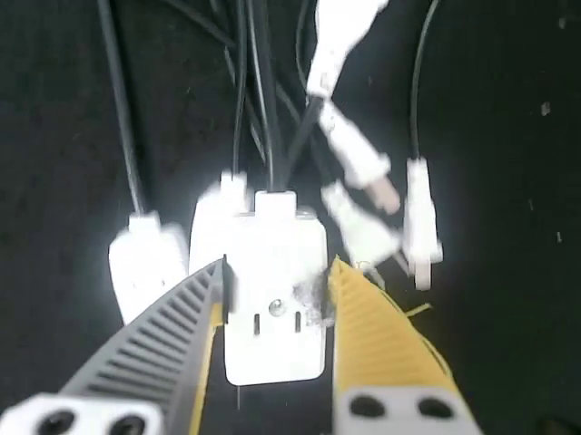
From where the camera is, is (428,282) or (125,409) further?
(428,282)

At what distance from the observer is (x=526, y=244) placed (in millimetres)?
182

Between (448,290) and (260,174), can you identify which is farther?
(448,290)

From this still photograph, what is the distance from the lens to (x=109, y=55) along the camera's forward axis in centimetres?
14.1

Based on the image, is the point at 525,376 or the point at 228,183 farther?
the point at 525,376

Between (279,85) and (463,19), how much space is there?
0.220 ft

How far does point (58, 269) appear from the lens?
0.178m

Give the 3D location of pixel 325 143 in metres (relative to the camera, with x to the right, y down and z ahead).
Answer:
(0.017, -0.026, 0.157)

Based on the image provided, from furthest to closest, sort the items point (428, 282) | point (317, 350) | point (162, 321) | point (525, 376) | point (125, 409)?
point (525, 376), point (428, 282), point (317, 350), point (162, 321), point (125, 409)

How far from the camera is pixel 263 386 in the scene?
0.215m

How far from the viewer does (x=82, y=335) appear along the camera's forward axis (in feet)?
0.640

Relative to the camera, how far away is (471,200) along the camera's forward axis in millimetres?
172

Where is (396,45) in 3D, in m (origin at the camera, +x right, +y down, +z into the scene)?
(0.041, -0.058, 0.145)

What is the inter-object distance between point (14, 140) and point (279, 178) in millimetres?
100

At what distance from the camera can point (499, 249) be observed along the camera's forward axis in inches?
7.20

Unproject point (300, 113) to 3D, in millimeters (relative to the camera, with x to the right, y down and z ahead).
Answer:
(8, -36, 150)

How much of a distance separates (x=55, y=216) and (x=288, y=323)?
4.07 inches

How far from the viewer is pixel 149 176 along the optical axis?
16.1 centimetres

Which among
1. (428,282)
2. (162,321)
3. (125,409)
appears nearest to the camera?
(125,409)

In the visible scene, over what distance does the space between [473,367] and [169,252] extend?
166 millimetres

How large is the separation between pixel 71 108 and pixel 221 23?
0.062m

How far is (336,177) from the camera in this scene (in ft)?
0.541

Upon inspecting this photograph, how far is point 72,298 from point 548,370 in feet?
0.787
